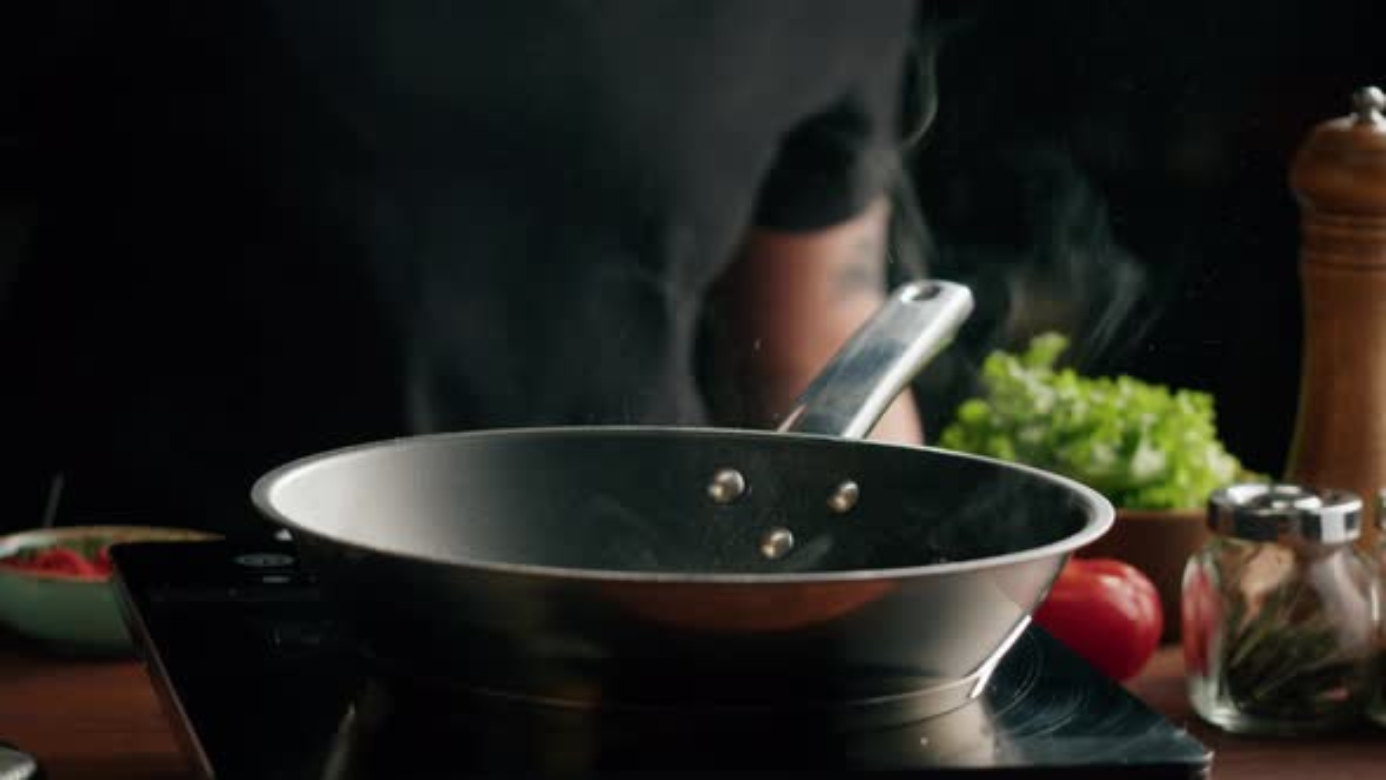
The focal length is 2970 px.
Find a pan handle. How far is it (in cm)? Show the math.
Position in the image: (882, 360)
Opposite edges: (781, 431), (961, 285)
Span in pixels = √((961 - 781)² + (431 - 285)²) = 232 px
Physical span ≈ 8.6 cm
Distance = focal length · physical span / span in pixels = 2970 · 8.6 / 232 = 110.1 cm
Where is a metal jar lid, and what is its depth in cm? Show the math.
Position in the image: (1286, 513)
Opposite edges: (1208, 508), (1361, 518)
Span in pixels = √((1361 - 1208)² + (518 - 508)²) = 153 px
Physical span ≈ 5.5 cm
Distance = focal length · physical span / span in pixels = 2970 · 5.5 / 153 = 106.8 cm
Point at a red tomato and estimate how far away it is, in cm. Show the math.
Position in the image: (1105, 614)
Opposite edges: (1058, 579), (1154, 651)
Span in pixels = √((1154 - 1058)² + (651 - 579)²) = 120 px
Physical span ≈ 4.7 cm
Distance = focal length · physical span / span in pixels = 2970 · 4.7 / 120 = 116.3 cm
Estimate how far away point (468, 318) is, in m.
1.654
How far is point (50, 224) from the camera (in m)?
1.556
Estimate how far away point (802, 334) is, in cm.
167.4
